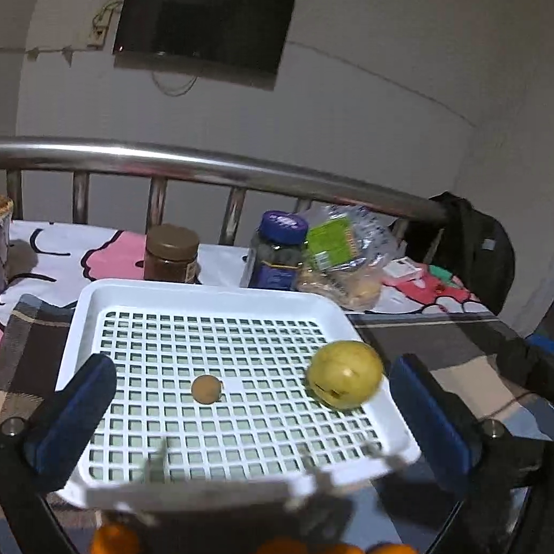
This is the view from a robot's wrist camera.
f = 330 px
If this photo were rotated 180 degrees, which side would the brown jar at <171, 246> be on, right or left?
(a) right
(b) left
(a)
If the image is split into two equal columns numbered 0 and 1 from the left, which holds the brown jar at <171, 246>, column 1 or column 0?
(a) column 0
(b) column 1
(a)
